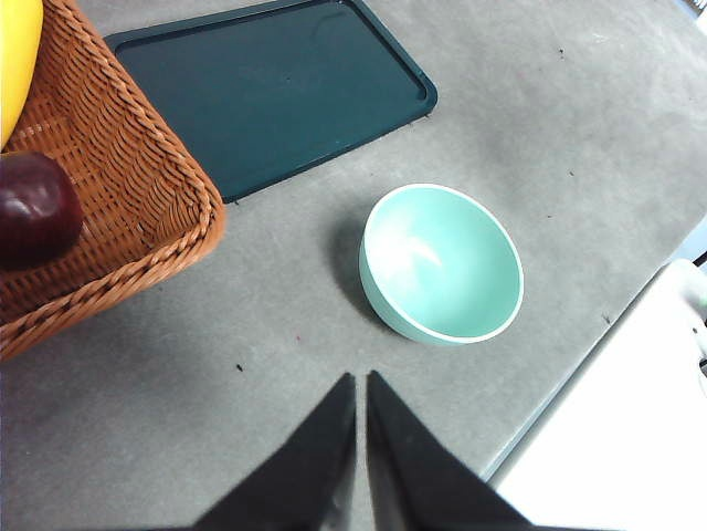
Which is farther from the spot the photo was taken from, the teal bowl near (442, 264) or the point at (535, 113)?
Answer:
The point at (535, 113).
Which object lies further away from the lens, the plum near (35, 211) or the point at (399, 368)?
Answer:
The point at (399, 368).
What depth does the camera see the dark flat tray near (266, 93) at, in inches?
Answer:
16.6 inches.
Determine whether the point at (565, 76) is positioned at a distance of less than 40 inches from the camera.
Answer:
Yes.
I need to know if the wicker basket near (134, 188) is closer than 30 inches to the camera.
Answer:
Yes.
